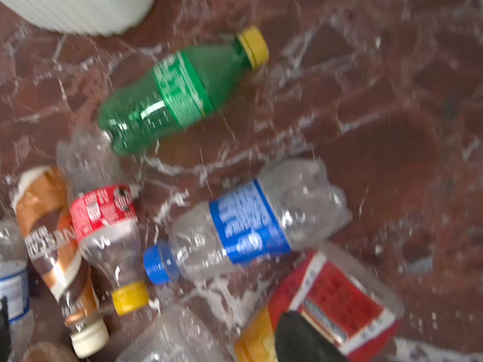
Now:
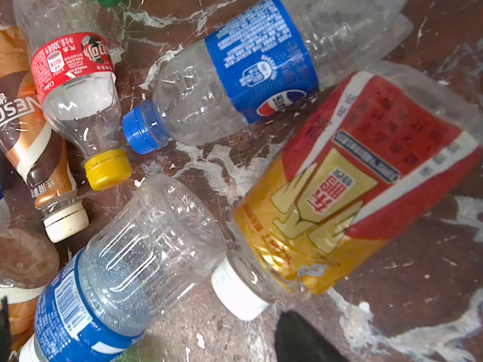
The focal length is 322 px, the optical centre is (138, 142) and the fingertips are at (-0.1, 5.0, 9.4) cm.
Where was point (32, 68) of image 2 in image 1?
[71, 210]
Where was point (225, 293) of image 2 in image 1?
out of view
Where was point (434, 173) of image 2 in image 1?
[369, 337]
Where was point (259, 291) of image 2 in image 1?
out of view
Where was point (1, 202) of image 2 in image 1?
[29, 312]
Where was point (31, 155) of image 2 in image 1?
[65, 279]
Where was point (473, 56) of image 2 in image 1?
[396, 232]
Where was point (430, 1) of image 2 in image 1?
[365, 186]
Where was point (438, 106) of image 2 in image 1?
[369, 290]
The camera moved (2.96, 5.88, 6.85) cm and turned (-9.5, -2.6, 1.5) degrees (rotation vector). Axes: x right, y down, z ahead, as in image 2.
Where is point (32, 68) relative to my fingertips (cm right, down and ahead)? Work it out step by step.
Match in image 1: (71, 210)
Lens distortion: small, but non-square pixels can throw off triangulation
Depth by eye ≈ 22.7 cm
Right of the camera ≈ -7.5 cm
Down from the camera ≈ -4.9 cm
From the fingertips = (right, down, depth) - fingertips = (-7.5, -4.9, 22.7) - (-0.1, 5.0, 9.4) = (-7.4, -9.9, 13.3) cm
Is that point where the fingertips would close? no
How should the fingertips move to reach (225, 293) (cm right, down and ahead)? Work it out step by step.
Match in image 1: out of view, so can't triangulate
Depth by eye ≈ 17.1 cm
Right of the camera ≈ 4.6 cm
Down from the camera ≈ 7.5 cm
From the fingertips = (right, down, depth) - fingertips = (4.6, 7.5, 17.1) - (-0.1, 5.0, 9.4) = (4.7, 2.5, 7.7) cm
Is that point where the fingertips would close? no
